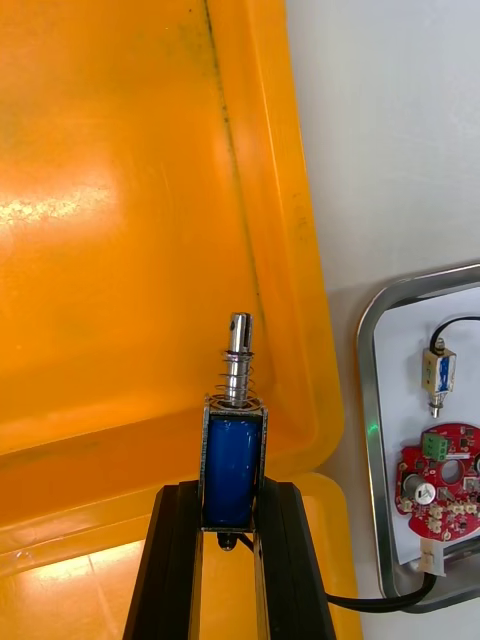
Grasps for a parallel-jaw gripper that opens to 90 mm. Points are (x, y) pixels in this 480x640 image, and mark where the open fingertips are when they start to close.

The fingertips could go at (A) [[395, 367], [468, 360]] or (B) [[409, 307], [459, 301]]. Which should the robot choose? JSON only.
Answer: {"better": "A", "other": "blocked"}

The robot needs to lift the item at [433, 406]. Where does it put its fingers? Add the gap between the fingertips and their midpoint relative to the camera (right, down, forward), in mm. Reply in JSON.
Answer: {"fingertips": [[407, 368], [457, 364]], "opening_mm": 40, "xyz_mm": [146, 40, 281]}

